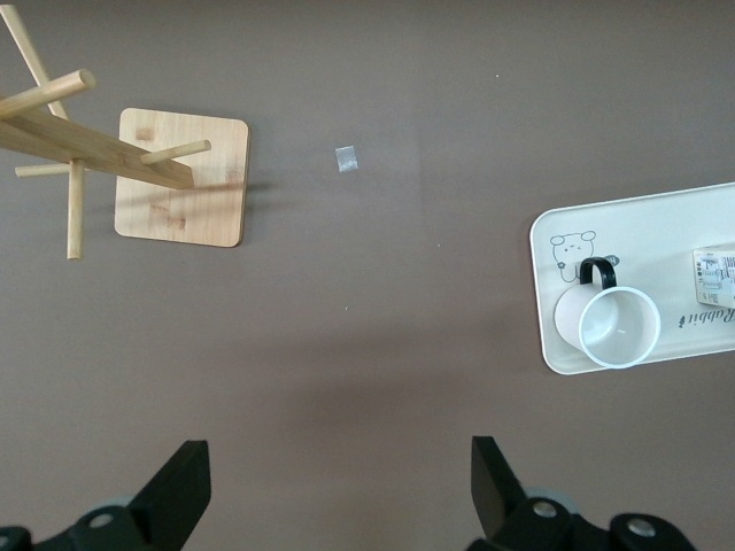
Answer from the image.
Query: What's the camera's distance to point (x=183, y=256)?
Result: 22.6 inches
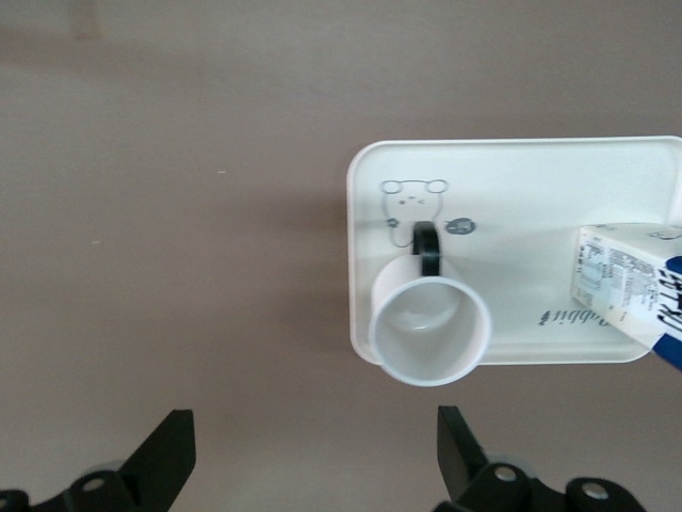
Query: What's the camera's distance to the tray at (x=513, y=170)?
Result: 14.3 inches
